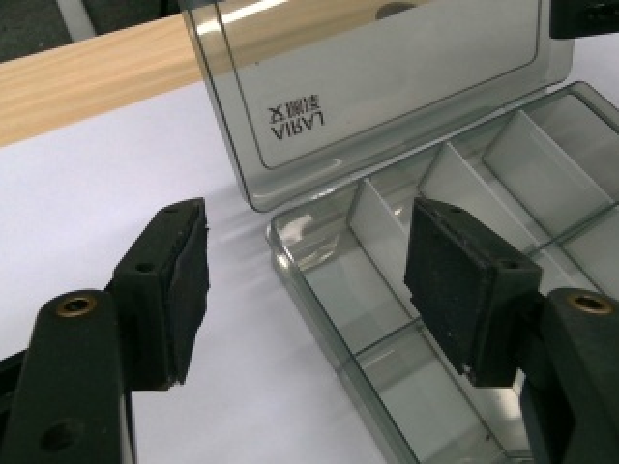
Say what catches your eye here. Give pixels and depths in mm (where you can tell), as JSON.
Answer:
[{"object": "box", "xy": [494, 194]}, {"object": "lid", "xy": [376, 87], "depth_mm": 195}]

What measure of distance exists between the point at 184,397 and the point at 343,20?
175mm

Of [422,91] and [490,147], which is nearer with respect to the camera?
[422,91]

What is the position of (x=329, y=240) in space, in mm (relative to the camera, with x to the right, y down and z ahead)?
(10, 5, 221)

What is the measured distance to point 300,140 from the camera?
18.6 cm

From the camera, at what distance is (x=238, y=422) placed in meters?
0.176

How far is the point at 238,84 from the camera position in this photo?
0.166 m

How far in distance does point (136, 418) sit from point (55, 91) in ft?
0.747

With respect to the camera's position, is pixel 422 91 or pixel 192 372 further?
pixel 422 91

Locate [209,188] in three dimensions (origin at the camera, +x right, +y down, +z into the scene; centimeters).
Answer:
(-5.5, -2.4, 22.9)

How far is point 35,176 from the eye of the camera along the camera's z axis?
8.63 inches

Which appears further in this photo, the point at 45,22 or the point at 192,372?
the point at 45,22

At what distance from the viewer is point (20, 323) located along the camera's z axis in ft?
0.600

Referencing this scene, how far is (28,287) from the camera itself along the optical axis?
19.1 centimetres

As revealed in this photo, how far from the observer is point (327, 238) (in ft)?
0.725

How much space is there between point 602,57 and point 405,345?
0.899 feet

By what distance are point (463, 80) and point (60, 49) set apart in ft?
0.912

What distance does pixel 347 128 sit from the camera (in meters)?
0.195
